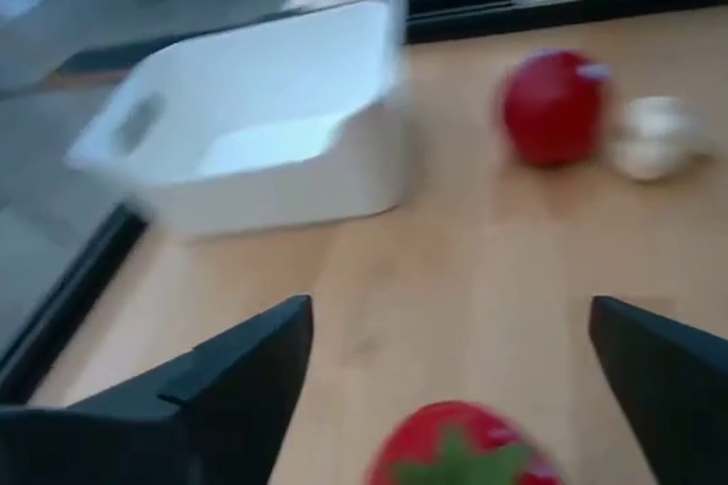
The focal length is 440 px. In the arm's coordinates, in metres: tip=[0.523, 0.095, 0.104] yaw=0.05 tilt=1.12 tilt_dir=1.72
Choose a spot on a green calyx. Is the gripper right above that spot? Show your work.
Green calyx: pixel (463, 465)
Spot straight below the gripper: (475, 399)
Gap right in the picture: about -0.005 m
Gap up in the picture: about -0.021 m
Picture right, in the arm's axes = (cos(yaw), sin(yaw)) = (cos(0.05), sin(0.05)) = (0.999, 0.050)
Picture up, in the arm's axes = (-sin(yaw), cos(yaw)) = (-0.050, 0.999)
Move = gap right * picture right + gap up * picture up = -0.005 * (0.999, 0.050) + (-0.021) * (-0.050, 0.999) = (-0.004, -0.021) m
Goal = tip + move = (0.523, 0.095) + (-0.004, -0.021) = (0.519, 0.074) m
Distance to move = sqrt((-0.004)^2 + (-0.021)^2) = 0.021 m
Lined up (within 0.02 m)? 0.021 >= 0.02, so no
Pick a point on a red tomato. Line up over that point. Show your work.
Red tomato: pixel (553, 89)
Spot straight below the gripper: (475, 399)
Gap right in the picture: about 0.063 m
Gap up in the picture: about 0.178 m
Picture right, in the arm's axes = (cos(yaw), sin(yaw)) = (cos(0.05), sin(0.05)) = (0.999, 0.050)
Picture up, in the arm's axes = (-sin(yaw), cos(yaw)) = (-0.050, 0.999)
Move = gap right * picture right + gap up * picture up = 0.063 * (0.999, 0.050) + 0.178 * (-0.050, 0.999) = (0.054, 0.181) m
Goal = tip + move = (0.523, 0.095) + (0.054, 0.181) = (0.577, 0.276) m
Distance to move = sqrt(0.054^2 + 0.181^2) = 0.189 m
Lined up before the move (within 0.02 m)? 0.189 >= 0.02, so no
